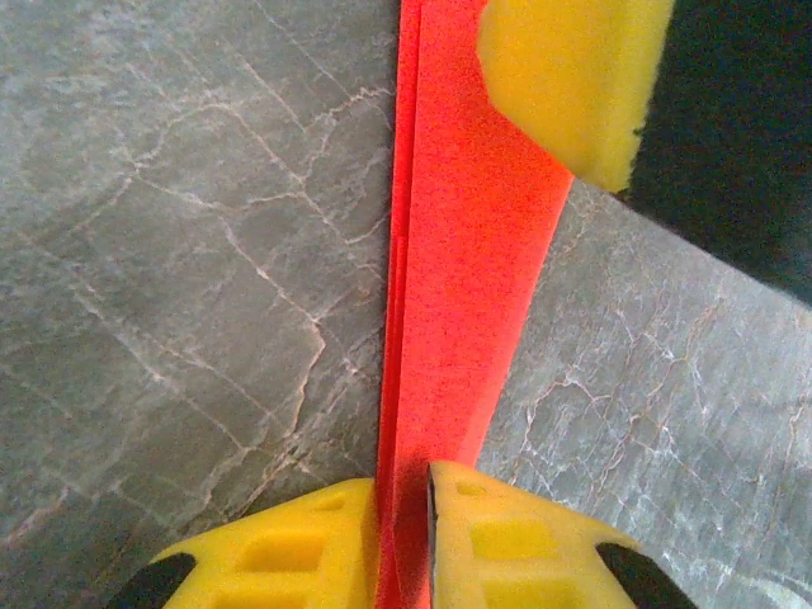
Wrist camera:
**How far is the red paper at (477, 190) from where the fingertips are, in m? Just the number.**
0.060

